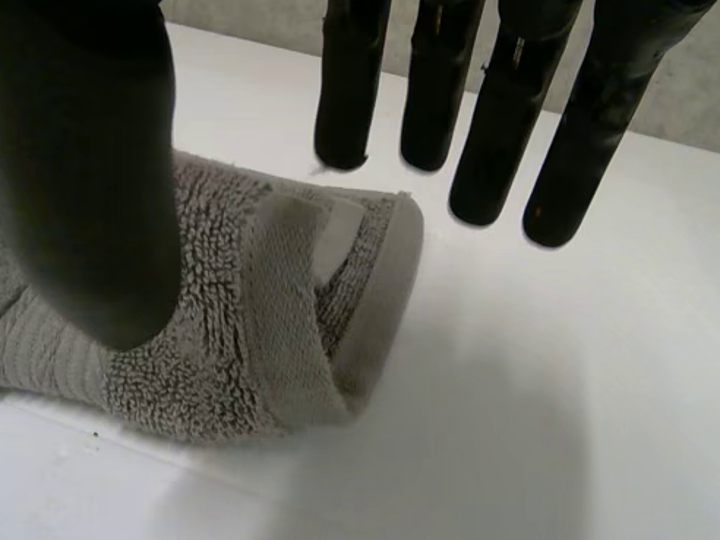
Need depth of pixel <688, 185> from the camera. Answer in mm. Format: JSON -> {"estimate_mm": 461}
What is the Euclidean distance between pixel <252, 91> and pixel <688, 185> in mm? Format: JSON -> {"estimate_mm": 364}
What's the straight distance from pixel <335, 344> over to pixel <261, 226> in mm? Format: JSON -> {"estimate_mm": 69}
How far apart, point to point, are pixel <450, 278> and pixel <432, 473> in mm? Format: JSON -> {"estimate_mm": 117}
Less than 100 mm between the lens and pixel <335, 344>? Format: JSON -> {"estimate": false}
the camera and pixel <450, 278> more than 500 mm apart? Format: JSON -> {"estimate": false}
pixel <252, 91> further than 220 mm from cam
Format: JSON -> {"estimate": true}
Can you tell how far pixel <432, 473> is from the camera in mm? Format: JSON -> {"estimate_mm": 170}
